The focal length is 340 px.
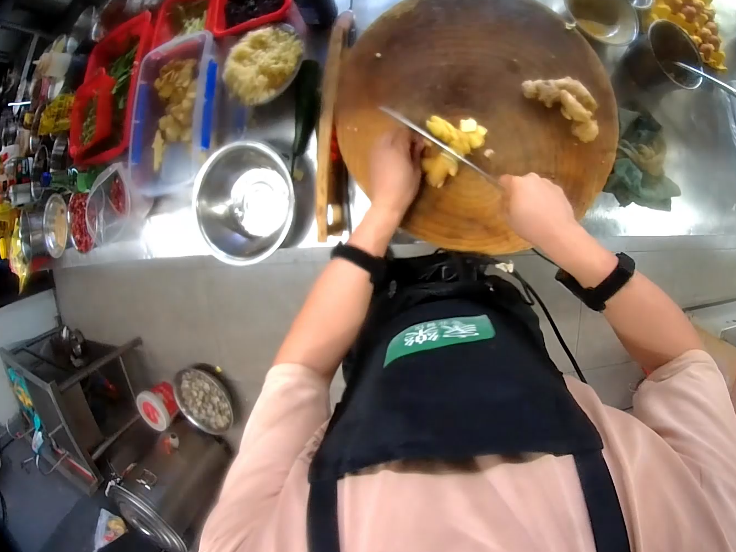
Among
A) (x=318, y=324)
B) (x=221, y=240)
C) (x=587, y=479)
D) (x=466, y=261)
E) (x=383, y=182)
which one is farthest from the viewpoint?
(x=221, y=240)

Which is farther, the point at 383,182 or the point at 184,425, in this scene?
the point at 184,425

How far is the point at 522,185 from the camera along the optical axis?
34.6 centimetres

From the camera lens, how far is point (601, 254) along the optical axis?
0.298 m

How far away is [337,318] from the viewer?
0.366 meters

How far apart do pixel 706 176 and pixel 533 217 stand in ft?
2.039

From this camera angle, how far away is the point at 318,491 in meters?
0.199

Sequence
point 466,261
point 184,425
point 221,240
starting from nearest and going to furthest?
1. point 466,261
2. point 221,240
3. point 184,425

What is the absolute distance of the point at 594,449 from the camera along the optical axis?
173 mm

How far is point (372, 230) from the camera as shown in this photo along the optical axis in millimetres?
425

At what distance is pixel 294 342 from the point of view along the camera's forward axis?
1.151 ft

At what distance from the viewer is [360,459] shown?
21.2cm

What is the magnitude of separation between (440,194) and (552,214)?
0.598ft

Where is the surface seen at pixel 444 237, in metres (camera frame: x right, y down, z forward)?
(0.114, -0.058, 0.496)

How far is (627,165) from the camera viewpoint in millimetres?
459

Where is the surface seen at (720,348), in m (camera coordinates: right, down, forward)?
(1.627, 0.386, 0.915)

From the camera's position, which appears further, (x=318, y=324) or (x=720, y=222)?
(x=720, y=222)

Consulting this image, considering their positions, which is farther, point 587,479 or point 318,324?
point 318,324

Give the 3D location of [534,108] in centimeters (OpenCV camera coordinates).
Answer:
(25.5, -27.1, 44.5)

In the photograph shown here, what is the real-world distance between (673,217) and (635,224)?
0.126 metres

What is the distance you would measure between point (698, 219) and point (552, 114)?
475 millimetres

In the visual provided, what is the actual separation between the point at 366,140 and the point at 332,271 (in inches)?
9.57

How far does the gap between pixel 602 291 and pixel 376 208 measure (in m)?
0.293
